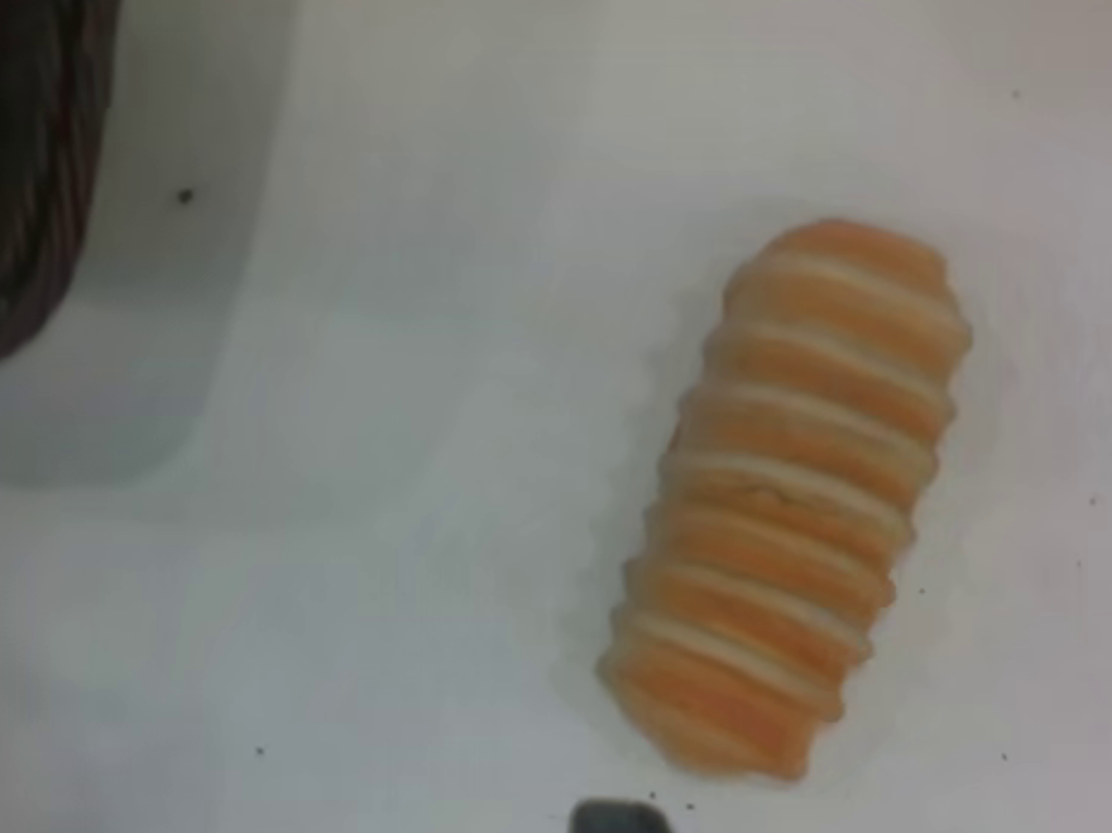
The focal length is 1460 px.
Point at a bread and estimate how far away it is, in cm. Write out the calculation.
Pixel: (798, 464)
Endpoints: (698, 768), (878, 228)
Size in pixels = √((878 - 698)² + (768 - 228)²) = 569 px
Real size ≈ 14.8 cm
Distance from the camera = focal length · real size / size in pixels = 1460 · 14.8 / 569 = 38.0 cm
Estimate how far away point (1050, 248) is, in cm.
40.6
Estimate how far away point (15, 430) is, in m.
0.448
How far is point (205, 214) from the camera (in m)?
0.457
